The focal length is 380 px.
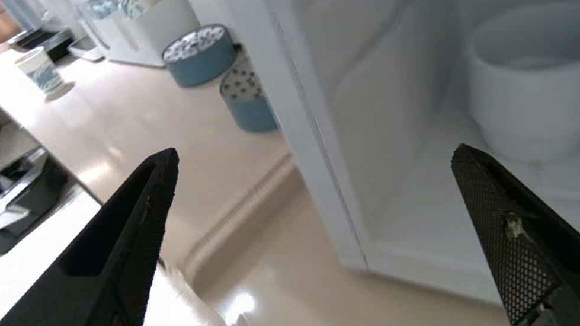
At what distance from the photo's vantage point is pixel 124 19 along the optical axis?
2.561 feet

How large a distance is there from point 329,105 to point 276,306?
7.76 inches

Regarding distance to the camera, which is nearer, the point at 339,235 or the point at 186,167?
the point at 339,235

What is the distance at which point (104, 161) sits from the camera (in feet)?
2.056

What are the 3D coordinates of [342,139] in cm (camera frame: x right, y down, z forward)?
(2.7, -1.2, 19.8)

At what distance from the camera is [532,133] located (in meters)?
0.241

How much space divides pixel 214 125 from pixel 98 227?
504mm

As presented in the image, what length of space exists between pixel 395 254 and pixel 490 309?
0.074 meters

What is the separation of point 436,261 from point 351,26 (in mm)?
149

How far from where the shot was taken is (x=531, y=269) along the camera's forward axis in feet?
0.274

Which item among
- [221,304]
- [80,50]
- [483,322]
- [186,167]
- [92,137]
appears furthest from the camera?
[80,50]

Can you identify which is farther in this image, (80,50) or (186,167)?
(80,50)

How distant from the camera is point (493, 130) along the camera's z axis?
26.2 centimetres

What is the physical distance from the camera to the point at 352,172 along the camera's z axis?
0.213 m

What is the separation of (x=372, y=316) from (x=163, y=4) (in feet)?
2.311

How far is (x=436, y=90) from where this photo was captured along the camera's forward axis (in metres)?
0.297

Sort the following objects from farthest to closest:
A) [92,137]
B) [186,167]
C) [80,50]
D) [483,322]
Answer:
[80,50]
[92,137]
[186,167]
[483,322]

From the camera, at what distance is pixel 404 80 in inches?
9.65

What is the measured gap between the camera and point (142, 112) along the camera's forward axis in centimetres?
71.8

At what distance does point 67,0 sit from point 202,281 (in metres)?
1.022

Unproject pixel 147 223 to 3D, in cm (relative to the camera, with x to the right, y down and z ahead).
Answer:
(-3.5, 1.5, 9.3)

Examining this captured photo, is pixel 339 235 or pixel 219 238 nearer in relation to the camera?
pixel 339 235

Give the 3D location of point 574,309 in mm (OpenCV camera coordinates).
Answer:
(53, 27, 70)
